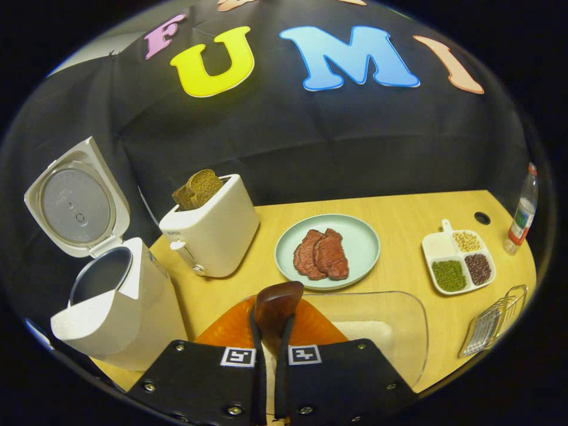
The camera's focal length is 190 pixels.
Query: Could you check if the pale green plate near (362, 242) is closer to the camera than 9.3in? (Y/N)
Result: N.
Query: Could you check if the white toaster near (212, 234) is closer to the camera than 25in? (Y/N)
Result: Y.
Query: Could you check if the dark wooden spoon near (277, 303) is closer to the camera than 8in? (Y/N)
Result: Y.
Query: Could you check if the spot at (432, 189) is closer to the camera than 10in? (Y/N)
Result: N.
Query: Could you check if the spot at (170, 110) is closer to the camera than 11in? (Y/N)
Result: N.
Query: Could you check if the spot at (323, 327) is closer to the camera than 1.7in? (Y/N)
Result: N.
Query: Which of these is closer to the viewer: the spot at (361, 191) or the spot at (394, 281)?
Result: The spot at (394, 281).
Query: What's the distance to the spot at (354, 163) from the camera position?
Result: 21.4in.
